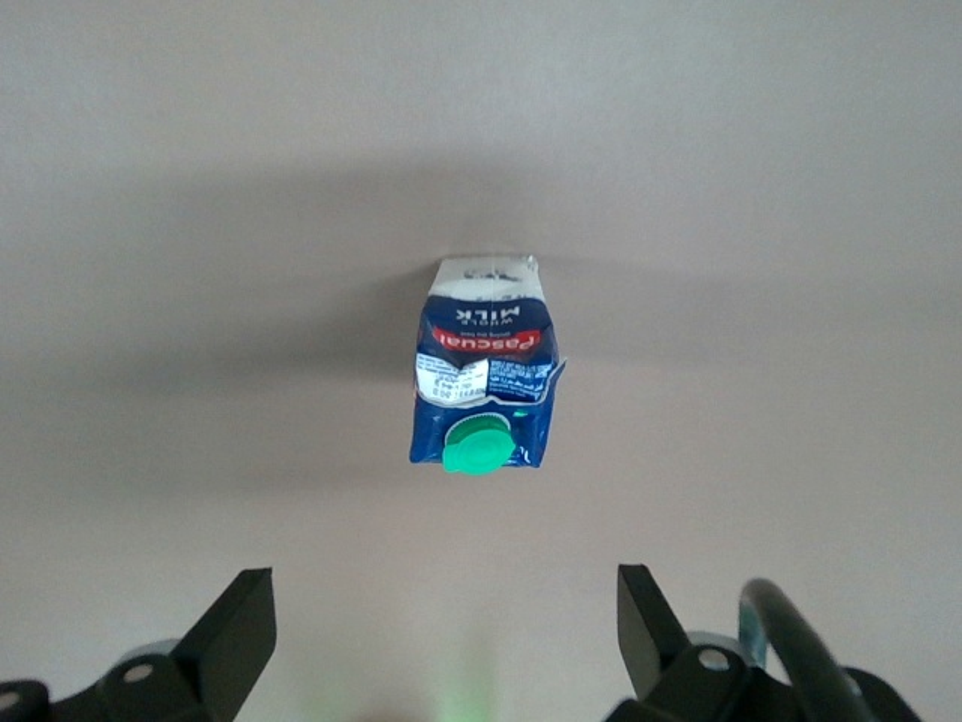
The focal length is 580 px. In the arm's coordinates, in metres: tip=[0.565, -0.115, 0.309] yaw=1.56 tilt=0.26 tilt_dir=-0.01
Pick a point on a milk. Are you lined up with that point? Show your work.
Milk: pixel (481, 399)
Going straight down, the gripper lands at: (458, 401)
Gap right in the picture ≈ 0.010 m
Gap up in the picture ≈ 0.000 m
Picture right, in the arm's axes = (cos(yaw), sin(yaw)) = (cos(1.56), sin(1.56)) = (0.011, 1.000)
Picture up, in the arm's axes = (-sin(yaw), cos(yaw)) = (-1.000, 0.011)
Move = gap right × picture right + gap up × picture up = 0.010 × (0.011, 1.000) + 0.000 × (-1.000, 0.011) = (0.000, 0.010) m
Goal = tip + move = (0.565, -0.115) + (0.000, 0.010) = (0.565, -0.105) m
Length of the move = √(0.000² + 0.010²) = 0.010 m
Lined up (within 0.02 m)? 0.010 < 0.02, so yes
